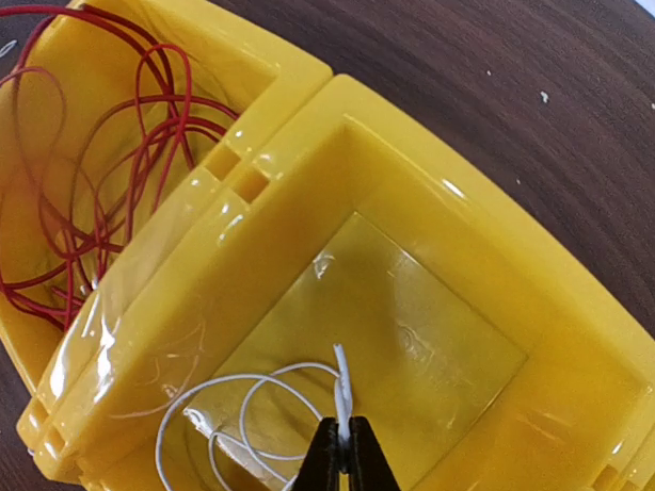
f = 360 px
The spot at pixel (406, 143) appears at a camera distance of 0.074 m.
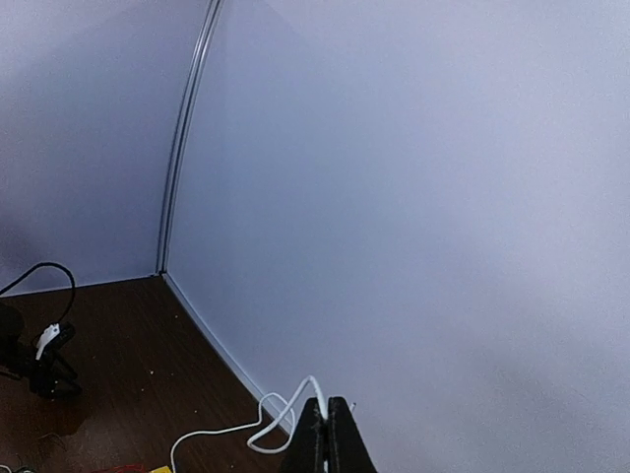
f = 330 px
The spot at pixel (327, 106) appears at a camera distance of 0.524 m.
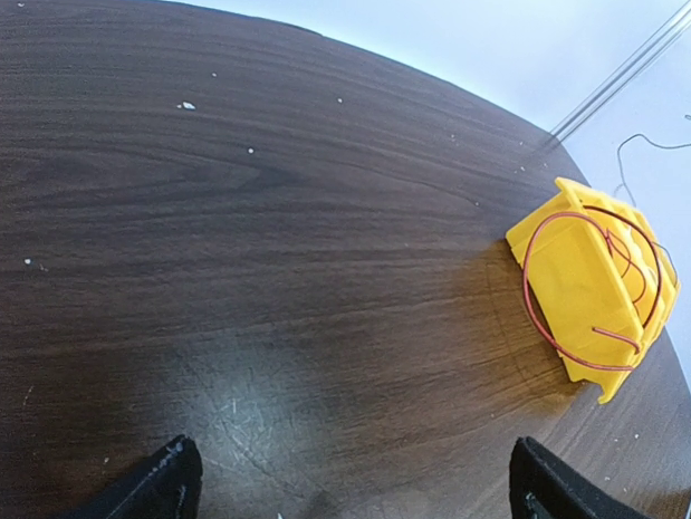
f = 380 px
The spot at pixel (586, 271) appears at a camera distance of 0.252 m.
